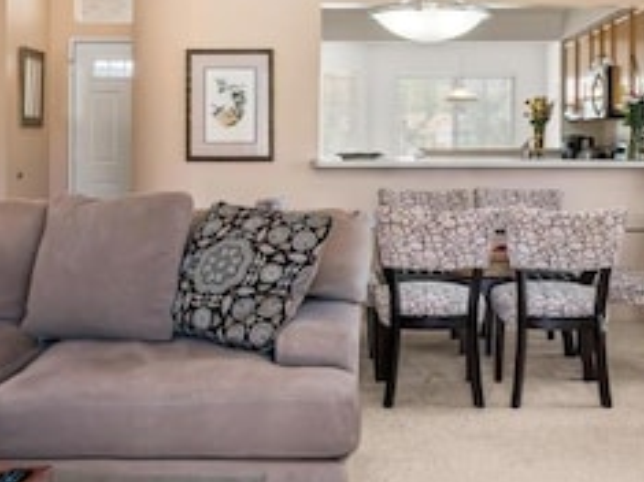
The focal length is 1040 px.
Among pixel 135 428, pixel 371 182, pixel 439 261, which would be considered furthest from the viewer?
pixel 371 182

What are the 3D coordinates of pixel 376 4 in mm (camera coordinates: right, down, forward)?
(342, -1472, 6331)

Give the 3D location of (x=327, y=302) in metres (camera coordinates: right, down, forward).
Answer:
(0.02, 0.19, 3.40)

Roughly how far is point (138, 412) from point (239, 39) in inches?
158

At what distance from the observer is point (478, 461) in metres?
3.61

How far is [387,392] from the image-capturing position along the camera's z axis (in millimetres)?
4375

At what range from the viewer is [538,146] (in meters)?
7.33

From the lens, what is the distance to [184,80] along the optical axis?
6.48 metres

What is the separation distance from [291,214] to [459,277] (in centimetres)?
162

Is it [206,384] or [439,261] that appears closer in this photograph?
[206,384]

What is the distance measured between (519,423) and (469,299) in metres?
0.54

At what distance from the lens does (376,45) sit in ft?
25.3

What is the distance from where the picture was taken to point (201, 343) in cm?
318

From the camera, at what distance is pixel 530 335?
5843mm

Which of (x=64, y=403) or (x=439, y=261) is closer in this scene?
(x=64, y=403)

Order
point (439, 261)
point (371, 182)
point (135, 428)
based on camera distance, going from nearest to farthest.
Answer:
point (135, 428)
point (439, 261)
point (371, 182)

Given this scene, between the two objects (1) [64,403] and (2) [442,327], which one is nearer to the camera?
(1) [64,403]

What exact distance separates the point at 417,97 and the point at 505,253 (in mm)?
3774

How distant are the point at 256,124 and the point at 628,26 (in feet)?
8.31

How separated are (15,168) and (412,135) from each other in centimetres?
317

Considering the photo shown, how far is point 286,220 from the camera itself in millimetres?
3307

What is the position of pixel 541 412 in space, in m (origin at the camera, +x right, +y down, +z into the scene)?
(0.89, 0.68, 4.25)

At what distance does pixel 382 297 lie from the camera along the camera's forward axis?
15.1 ft
